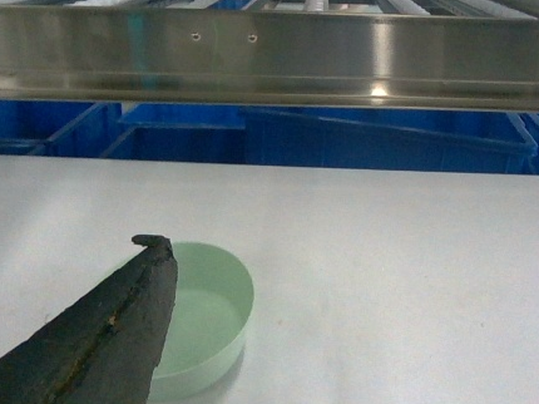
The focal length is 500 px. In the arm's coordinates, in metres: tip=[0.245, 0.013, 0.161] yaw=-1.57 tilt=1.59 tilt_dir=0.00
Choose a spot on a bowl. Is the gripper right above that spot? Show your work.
Bowl: at (204, 313)
Spot straight below the gripper: below the picture
Error right in the picture: about -0.112 m
Error up in the picture: about 0.209 m
Picture right, in the arm's axes = (cos(yaw), sin(yaw)) = (cos(-1.57), sin(-1.57)) = (0.001, -1.000)
Picture up, in the arm's axes = (-sin(yaw), cos(yaw)) = (1.000, 0.001)
Move = error right * picture right + error up * picture up = -0.112 * (0.001, -1.000) + 0.209 * (1.000, 0.001) = (0.209, 0.112) m
Target = tip + move = (0.245, 0.013) + (0.209, 0.112) = (0.454, 0.125) m
Distance to move = sqrt(0.209^2 + 0.112^2) = 0.237 m
Lined up (within 0.02 m)? 0.237 >= 0.02, so no
